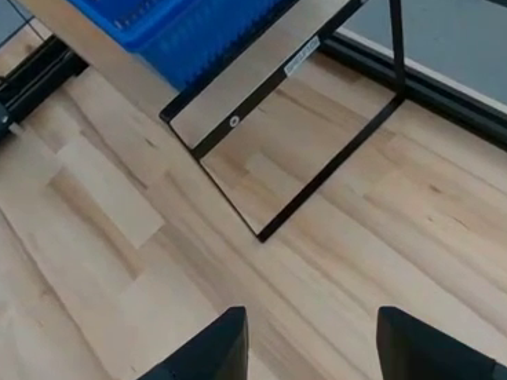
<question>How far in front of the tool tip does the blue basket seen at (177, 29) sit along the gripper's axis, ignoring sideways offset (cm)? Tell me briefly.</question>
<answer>Approximately 20.4 cm.</answer>
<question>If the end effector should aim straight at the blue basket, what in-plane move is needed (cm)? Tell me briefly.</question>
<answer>Move 7.1 cm to the left and 8.4 cm up.</answer>
